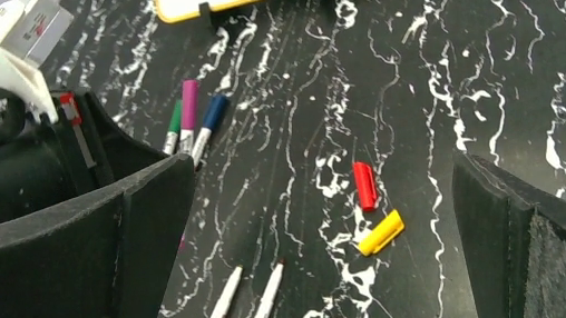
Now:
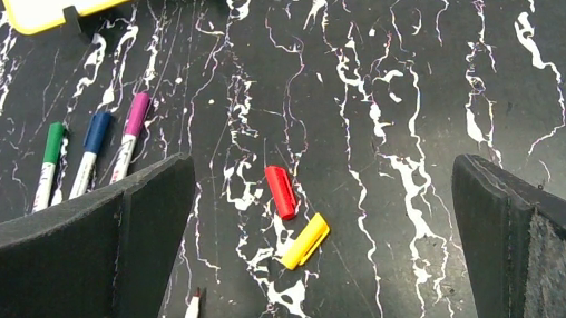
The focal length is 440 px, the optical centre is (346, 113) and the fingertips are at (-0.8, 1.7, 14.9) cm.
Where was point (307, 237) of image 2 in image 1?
[383, 230]
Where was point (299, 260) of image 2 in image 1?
[373, 249]
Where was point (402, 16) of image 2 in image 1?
[497, 41]
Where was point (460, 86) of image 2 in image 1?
[545, 113]
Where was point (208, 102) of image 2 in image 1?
[310, 99]
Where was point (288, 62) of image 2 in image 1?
[384, 72]
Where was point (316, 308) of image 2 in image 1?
[383, 293]
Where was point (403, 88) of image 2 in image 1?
[489, 108]
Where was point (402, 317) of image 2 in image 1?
[460, 315]
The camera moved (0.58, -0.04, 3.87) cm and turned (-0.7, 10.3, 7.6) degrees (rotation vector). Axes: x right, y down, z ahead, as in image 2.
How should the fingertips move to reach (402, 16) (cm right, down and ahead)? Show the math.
Same point in image 1: (497, 41)
Lens distortion: small
With the camera's turn undone = (497, 41) rotated by (0.7, -10.3, -7.6) degrees = (403, 25)
Parallax in y = 25 - 16 = 9 px, too small to triangulate
Estimated depth: about 37.5 cm
Right of the camera = (x - centre x) * depth / focal length = (402 - 346) * 37.5 / 440 = 4.8 cm
Down from the camera = (y - centre y) * depth / focal length = (16 - 113) * 37.5 / 440 = -8.3 cm
From the fingertips = (right, down, depth) - fingertips = (4.8, -8.3, 37.5) - (-0.8, 1.7, 14.9) = (5.6, -10.0, 22.6) cm
Between the fingers? no
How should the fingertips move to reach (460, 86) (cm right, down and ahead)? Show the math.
Same point in image 1: (545, 113)
Lens distortion: small
With the camera's turn undone = (545, 113) rotated by (0.7, -10.3, -7.6) degrees = (454, 88)
Parallax in x = 454 - 460 = -6 px, too small to triangulate
Estimated depth: about 33.2 cm
Right of the camera = (x - centre x) * depth / focal length = (460 - 346) * 33.2 / 440 = 8.6 cm
Down from the camera = (y - centre y) * depth / focal length = (86 - 113) * 33.2 / 440 = -2.0 cm
From the fingertips = (right, down, depth) - fingertips = (8.6, -2.0, 33.2) - (-0.8, 1.7, 14.9) = (9.4, -3.7, 18.3) cm
Between the fingers? no
